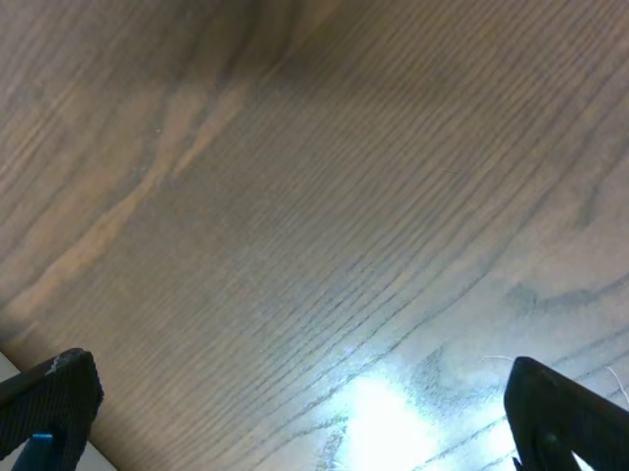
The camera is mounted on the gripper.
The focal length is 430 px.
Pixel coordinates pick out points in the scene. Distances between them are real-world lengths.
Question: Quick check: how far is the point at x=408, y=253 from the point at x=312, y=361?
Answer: 8.7 centimetres

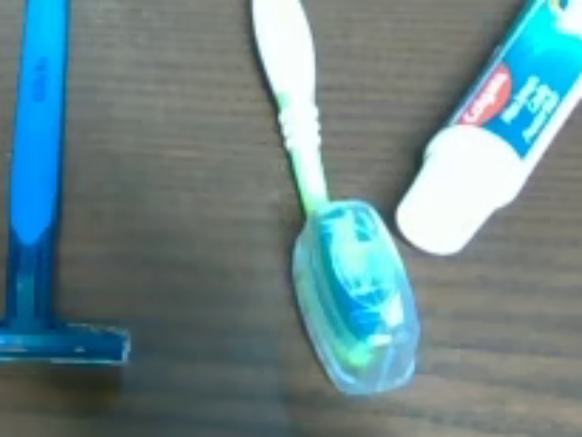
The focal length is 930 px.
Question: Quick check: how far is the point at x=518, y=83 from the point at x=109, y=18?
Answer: 10.2 centimetres

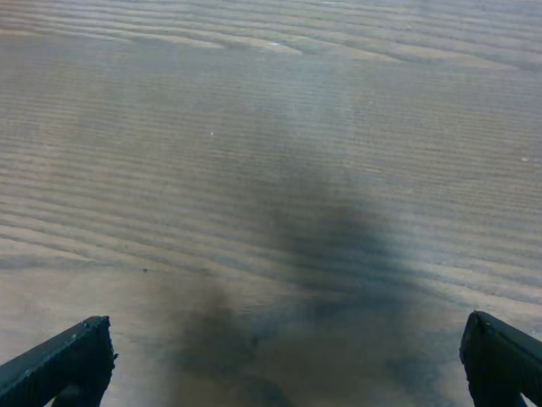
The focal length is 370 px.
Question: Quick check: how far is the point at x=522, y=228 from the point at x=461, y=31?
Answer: 17.6 centimetres

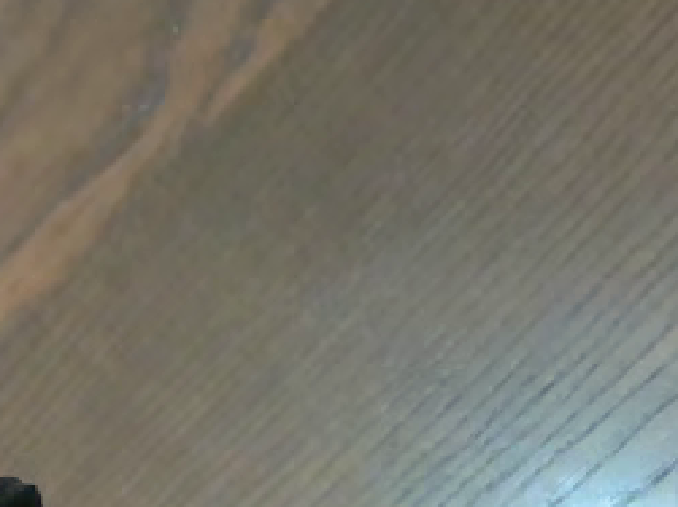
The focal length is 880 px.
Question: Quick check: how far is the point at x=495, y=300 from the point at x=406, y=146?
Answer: 5.1 centimetres

